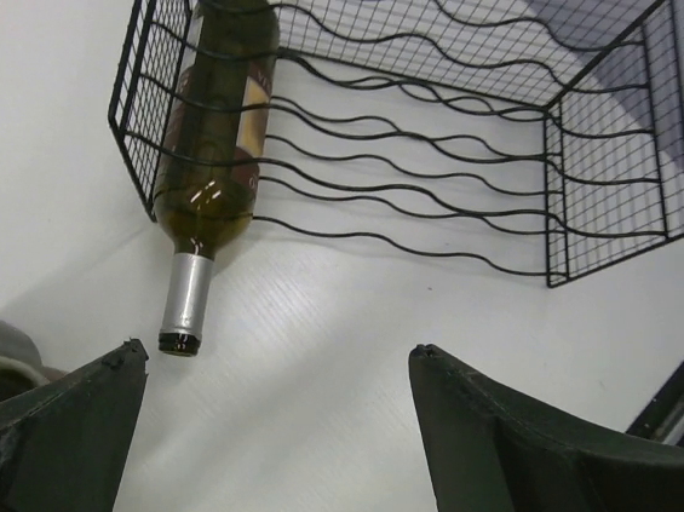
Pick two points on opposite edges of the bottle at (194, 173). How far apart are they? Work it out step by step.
True size ≈ 7.0 cm
Edge pixels: (160, 168), (257, 183)
Size in pixels = √((257 − 160)² + (183 − 168)²) = 98 px
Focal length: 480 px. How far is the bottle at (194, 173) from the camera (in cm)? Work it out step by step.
Distance = focal length × true size / size in pixels = 480 × 7.0 / 98 = 34.3 cm
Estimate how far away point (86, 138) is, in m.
0.398
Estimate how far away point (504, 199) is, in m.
0.455
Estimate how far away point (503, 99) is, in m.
0.480
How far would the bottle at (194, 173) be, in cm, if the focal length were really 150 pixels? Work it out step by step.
Distance = focal length × true size / size in pixels = 150 × 7.0 / 98 = 10.7 cm
